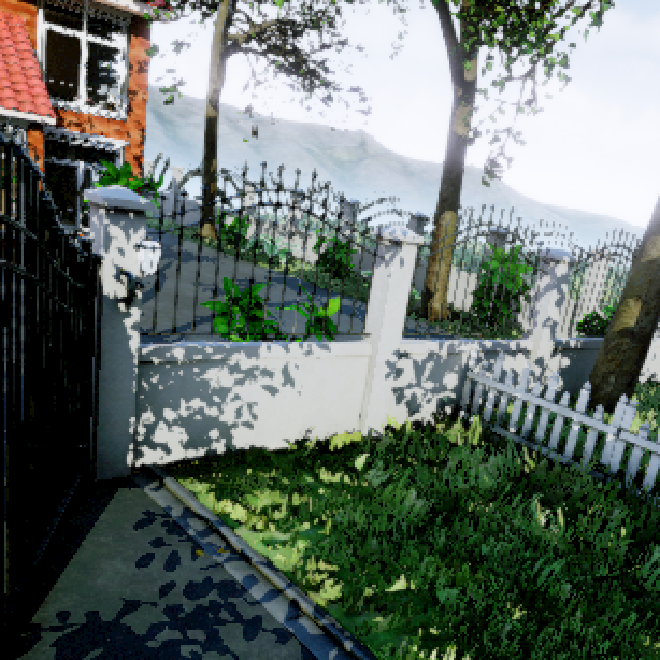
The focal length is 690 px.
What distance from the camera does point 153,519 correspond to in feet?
19.5

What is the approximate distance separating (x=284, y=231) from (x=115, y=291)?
21618mm

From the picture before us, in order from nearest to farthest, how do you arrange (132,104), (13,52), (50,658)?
(50,658), (13,52), (132,104)

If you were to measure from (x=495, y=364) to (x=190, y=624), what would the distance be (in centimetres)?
578

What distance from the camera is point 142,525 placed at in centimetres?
579

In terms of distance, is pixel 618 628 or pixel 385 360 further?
pixel 385 360

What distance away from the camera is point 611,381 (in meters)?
9.95

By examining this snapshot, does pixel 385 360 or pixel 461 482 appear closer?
pixel 461 482

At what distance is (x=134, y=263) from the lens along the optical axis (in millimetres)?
6290

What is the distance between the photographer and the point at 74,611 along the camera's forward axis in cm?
452

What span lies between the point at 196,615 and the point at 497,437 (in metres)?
5.47

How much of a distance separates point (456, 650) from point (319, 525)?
1.97 metres

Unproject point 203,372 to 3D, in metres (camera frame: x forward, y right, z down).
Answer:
(7.09, -1.25, 0.49)

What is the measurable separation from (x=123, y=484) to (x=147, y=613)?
2.11m

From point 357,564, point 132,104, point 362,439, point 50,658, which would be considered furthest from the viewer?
point 132,104

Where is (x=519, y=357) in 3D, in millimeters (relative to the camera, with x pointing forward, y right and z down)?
(10290, 2908, 482)

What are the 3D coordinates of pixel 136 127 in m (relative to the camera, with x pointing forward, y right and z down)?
(19.94, -5.06, -5.19)

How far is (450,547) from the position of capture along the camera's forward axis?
20.2 feet

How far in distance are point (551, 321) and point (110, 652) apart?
808 centimetres

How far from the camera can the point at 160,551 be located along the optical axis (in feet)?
17.8

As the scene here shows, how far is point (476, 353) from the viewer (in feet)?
30.7

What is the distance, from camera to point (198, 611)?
4684 mm

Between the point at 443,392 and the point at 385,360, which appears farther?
the point at 443,392
